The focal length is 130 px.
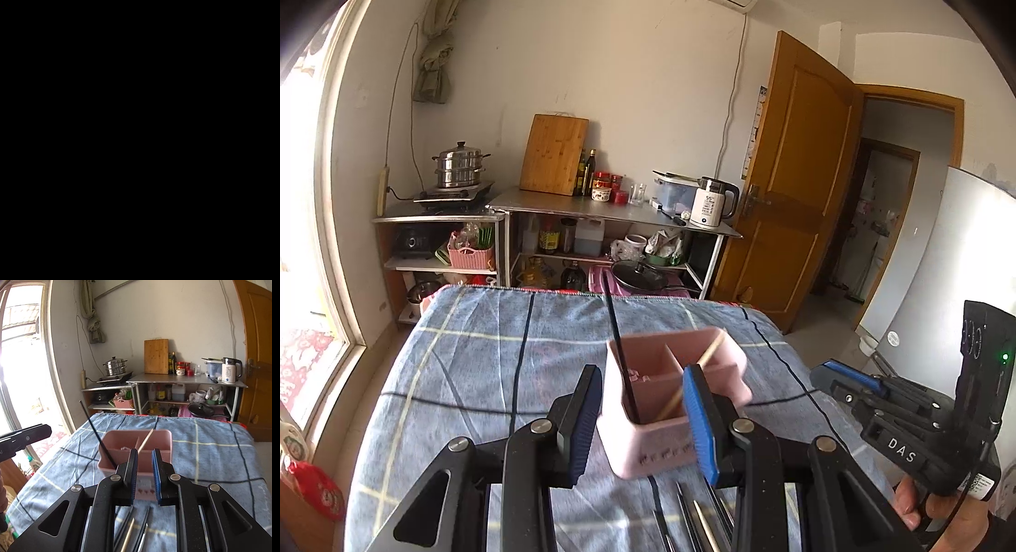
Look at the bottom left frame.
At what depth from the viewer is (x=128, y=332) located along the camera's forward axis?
1.445 m

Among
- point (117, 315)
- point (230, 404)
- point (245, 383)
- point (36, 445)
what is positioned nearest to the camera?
point (245, 383)

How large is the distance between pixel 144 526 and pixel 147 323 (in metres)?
1.795

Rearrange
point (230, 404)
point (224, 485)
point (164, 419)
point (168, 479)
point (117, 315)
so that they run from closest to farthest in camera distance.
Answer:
point (168, 479)
point (224, 485)
point (164, 419)
point (230, 404)
point (117, 315)

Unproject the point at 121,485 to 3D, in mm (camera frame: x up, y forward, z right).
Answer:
(-44, 73, -10)

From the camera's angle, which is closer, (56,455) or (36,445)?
(56,455)

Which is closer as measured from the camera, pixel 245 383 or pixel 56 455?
pixel 56 455

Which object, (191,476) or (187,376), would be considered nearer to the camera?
(191,476)

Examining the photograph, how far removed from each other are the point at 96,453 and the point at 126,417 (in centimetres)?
25.5

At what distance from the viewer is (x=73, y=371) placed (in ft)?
4.444

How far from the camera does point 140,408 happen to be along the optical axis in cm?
141.7

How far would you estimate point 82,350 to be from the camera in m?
1.400

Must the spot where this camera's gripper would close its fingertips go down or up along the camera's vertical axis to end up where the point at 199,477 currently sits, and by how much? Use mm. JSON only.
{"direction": "down", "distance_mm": 121}

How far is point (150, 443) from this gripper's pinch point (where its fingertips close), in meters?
0.161

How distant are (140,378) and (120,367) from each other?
287 millimetres

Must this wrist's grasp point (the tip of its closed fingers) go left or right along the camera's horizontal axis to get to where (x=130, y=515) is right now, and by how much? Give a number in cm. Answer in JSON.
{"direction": "left", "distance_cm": 2.6}

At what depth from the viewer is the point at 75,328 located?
47.46 inches

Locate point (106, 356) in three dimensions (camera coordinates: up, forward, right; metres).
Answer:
(0.859, 1.706, -0.433)

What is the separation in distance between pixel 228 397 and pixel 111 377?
137.9cm

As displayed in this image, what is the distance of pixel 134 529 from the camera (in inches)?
7.67

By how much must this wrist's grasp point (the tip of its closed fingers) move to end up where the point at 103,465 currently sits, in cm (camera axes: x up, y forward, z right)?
(-6.5, 13.1, -8.0)

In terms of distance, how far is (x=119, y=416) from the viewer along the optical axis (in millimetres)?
649

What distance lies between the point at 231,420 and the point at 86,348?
75.73 inches

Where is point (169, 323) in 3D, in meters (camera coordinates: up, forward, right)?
(1.118, 1.222, 0.374)

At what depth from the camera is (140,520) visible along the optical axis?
8.40 inches

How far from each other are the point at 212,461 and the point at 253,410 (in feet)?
4.129

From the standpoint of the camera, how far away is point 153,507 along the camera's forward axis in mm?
239
